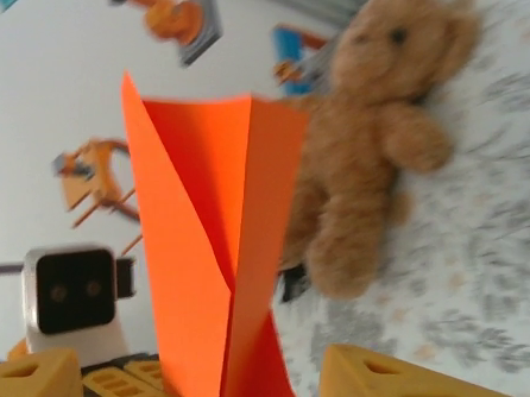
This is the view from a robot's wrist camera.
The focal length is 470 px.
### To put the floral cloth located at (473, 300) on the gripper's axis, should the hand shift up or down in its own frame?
Down.

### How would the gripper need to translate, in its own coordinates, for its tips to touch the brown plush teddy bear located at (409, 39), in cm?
Right 19.8 centimeters, up 1.3 centimeters, forward 39.0 centimeters.

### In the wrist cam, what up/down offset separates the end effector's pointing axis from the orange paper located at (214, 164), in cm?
Up 1.5 centimeters.

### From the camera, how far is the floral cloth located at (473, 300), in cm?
34.8 centimeters.

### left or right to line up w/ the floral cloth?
Right.

